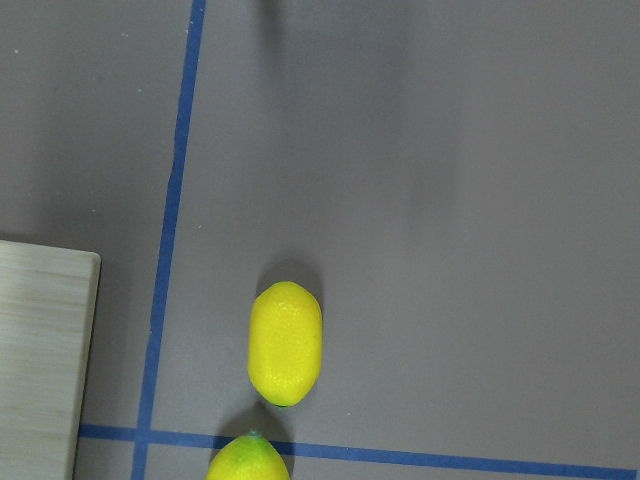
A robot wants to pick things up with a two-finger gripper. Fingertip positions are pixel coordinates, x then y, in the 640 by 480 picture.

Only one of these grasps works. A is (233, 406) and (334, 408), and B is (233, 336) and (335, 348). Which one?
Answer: B

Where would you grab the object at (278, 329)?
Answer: [[234, 337], [334, 341]]

